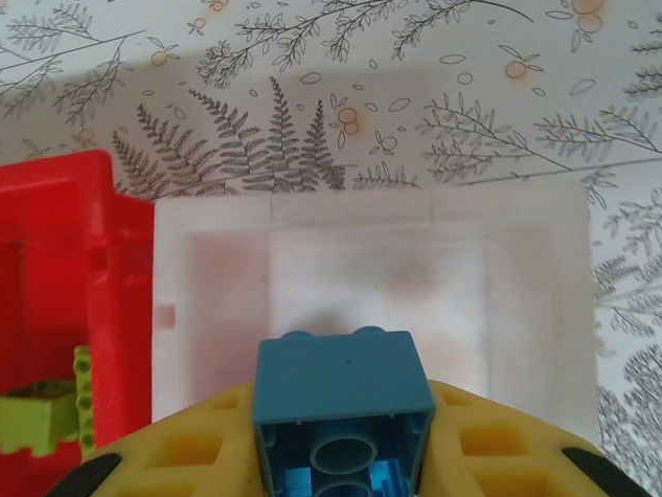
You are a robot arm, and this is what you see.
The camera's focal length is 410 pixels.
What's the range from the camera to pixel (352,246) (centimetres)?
around 18.9 centimetres

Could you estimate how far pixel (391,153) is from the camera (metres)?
around 0.190 metres

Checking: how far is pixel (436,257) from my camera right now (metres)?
around 0.182 metres

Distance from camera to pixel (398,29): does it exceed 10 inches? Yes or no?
no

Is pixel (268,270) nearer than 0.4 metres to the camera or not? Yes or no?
yes

